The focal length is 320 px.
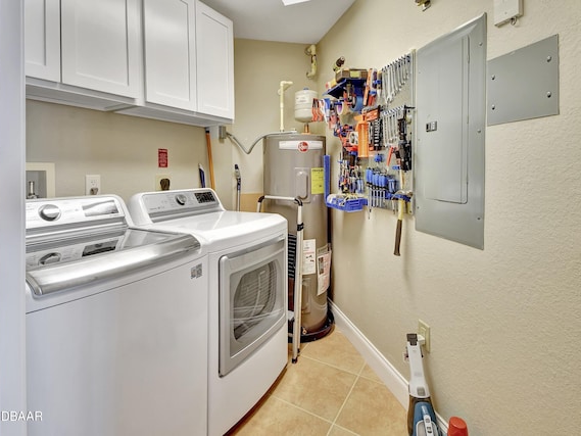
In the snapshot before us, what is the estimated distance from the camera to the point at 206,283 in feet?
4.35

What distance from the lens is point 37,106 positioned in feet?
5.11

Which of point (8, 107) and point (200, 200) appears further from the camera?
point (200, 200)

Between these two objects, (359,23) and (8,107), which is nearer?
(8,107)

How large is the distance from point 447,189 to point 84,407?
1524 mm

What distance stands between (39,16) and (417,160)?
175 cm

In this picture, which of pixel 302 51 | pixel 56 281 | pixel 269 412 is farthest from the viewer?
pixel 302 51

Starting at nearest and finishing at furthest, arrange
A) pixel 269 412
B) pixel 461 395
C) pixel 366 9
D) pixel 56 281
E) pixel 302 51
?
pixel 56 281, pixel 461 395, pixel 269 412, pixel 366 9, pixel 302 51

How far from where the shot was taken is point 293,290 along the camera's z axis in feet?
7.79

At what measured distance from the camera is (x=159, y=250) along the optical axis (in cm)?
113

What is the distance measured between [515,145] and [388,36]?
3.57 feet

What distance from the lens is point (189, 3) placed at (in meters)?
1.89

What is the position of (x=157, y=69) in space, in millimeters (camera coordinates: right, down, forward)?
(-728, -812, 1725)

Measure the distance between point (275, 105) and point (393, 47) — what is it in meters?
1.26

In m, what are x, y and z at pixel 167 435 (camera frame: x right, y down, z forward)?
(-0.46, 0.81, 1.17)

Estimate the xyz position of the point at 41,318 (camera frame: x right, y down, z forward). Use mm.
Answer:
(-640, 257, 804)

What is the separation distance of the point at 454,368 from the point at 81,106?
2.28m

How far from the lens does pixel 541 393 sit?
1.04m

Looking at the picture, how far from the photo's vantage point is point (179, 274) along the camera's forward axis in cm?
119

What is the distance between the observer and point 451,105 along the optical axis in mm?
1347

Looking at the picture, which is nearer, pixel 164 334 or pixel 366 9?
pixel 164 334

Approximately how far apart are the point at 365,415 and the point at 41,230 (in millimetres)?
1792

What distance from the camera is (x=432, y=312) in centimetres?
153
